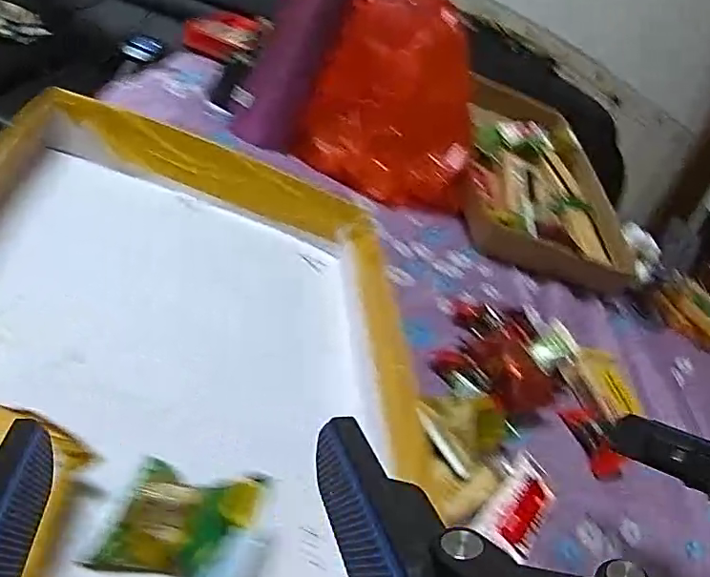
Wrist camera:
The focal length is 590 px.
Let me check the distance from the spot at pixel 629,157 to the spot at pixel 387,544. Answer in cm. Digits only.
219.3
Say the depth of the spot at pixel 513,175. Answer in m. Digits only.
0.631
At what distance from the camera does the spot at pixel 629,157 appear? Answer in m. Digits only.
1.959
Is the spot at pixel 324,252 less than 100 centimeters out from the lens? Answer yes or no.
yes
